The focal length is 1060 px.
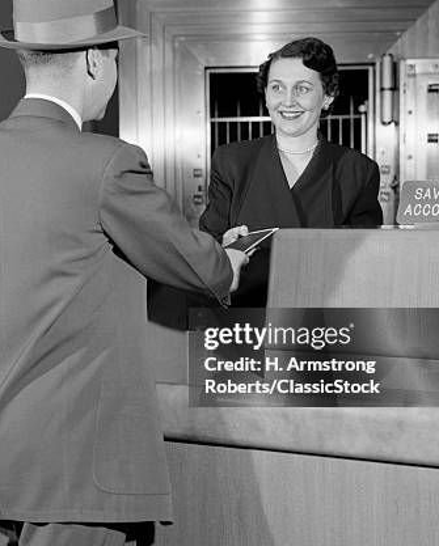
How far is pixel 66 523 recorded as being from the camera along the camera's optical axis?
1661mm

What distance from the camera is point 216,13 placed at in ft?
16.3

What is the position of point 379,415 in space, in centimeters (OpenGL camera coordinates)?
(28, -25, -187)

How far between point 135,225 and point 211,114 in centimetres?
344

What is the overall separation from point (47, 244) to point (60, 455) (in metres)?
0.33

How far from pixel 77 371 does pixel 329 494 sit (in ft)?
1.79

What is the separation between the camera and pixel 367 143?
16.2 ft

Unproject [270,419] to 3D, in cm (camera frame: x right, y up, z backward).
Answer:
(9, -27, -194)

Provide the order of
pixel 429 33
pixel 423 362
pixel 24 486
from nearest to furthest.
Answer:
pixel 24 486
pixel 423 362
pixel 429 33

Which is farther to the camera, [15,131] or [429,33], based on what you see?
[429,33]

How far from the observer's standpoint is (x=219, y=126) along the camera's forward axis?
4.99 m

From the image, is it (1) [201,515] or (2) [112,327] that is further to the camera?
(1) [201,515]

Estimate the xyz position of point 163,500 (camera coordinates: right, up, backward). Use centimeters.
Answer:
(-9, -36, -169)

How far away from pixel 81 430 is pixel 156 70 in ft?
11.6

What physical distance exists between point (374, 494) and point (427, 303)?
36 cm

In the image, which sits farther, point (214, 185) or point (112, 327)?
point (214, 185)

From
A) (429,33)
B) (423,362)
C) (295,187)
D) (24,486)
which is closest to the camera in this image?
(24,486)

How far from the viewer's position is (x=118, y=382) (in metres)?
1.67

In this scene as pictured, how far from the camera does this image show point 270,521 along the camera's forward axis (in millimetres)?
1960

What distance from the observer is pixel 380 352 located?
199 centimetres

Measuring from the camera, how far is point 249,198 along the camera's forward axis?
2750 millimetres

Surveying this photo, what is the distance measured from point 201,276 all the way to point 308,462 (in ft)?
1.47

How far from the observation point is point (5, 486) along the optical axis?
65.4 inches
